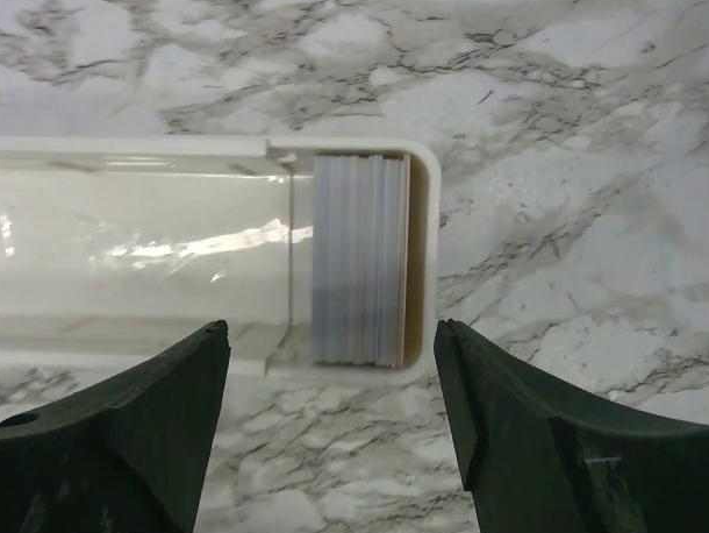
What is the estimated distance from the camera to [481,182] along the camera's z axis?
236 millimetres

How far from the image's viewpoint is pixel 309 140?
0.235m

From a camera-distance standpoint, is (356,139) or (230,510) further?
(230,510)

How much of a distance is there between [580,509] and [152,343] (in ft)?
0.752

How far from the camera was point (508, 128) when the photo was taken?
0.233 metres

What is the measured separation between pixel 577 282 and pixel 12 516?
0.244 m

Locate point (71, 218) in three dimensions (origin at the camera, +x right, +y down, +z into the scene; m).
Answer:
(-0.152, -0.026, 0.243)

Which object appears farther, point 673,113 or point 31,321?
point 31,321

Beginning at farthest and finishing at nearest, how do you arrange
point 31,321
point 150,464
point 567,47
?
point 31,321 > point 567,47 > point 150,464

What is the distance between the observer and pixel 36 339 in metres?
0.245

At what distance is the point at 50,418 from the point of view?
0.074 m

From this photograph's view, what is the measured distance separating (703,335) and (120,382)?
0.906 feet

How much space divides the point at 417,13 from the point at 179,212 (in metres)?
0.159

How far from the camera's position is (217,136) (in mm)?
238

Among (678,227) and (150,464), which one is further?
(678,227)

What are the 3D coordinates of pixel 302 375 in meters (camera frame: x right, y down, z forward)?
(-0.022, 0.045, 0.189)

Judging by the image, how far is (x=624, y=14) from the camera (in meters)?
0.225

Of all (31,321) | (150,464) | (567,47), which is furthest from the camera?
(31,321)

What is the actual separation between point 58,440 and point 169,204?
0.193 m

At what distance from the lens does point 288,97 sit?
236 millimetres

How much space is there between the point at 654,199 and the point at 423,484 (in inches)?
7.75

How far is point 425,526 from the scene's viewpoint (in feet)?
0.844

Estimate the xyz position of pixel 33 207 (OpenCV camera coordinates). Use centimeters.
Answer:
(-17.3, -3.2, 24.3)
